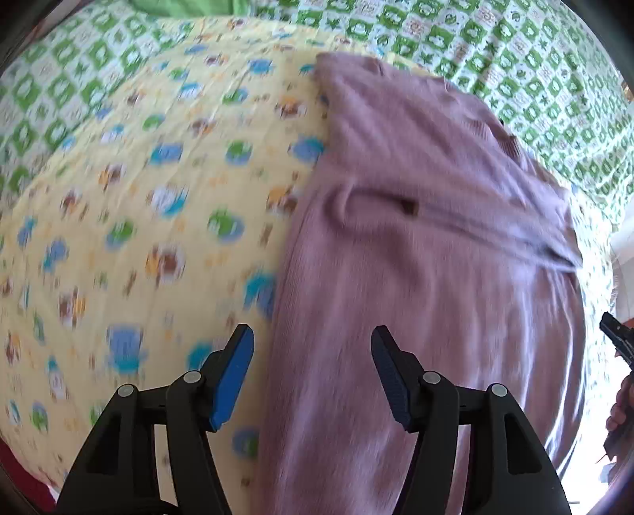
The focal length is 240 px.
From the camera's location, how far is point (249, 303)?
0.164 metres

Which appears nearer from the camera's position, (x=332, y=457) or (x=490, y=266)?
(x=332, y=457)

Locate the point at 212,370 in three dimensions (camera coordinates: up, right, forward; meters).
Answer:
(-0.038, -0.037, 0.079)

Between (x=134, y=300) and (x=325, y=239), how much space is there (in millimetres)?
150

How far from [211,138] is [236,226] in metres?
0.106

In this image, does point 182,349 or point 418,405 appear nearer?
point 418,405

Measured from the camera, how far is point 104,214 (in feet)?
0.520

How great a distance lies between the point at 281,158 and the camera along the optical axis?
20.9cm

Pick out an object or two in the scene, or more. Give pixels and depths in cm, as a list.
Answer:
- yellow cartoon-print blanket (139, 198): 17.1 cm
- mauve knitted sweater (416, 246): 18.5 cm

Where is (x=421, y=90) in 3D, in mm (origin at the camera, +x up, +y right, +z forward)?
(259, 160, 266)

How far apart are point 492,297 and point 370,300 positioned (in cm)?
14.8

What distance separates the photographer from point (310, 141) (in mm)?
221

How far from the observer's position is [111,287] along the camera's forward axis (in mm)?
142

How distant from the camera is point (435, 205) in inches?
7.81

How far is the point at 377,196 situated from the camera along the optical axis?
0.199m

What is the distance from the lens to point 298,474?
12.1cm

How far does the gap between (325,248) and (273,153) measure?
109mm
